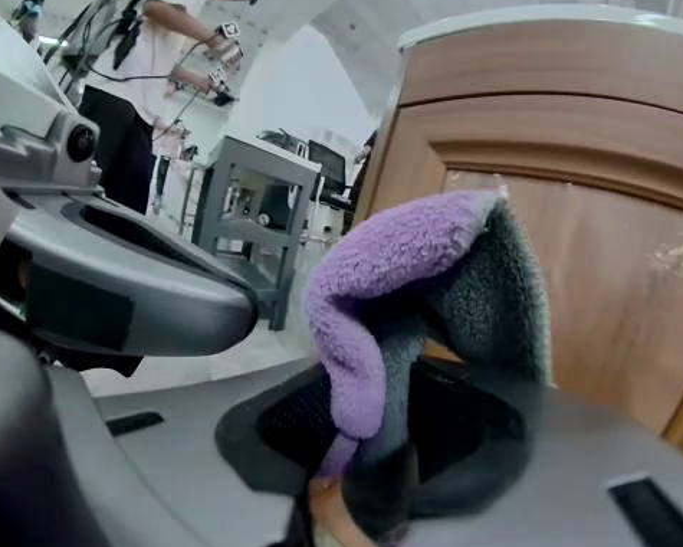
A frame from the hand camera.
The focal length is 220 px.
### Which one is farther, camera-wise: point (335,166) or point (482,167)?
point (335,166)

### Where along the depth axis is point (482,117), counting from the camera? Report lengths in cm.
9.4

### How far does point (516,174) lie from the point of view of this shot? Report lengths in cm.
8.7

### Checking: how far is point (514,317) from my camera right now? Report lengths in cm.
5.5

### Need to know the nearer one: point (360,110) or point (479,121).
point (479,121)

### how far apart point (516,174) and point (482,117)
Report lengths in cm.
4.3

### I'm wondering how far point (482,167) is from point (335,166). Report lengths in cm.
224.3

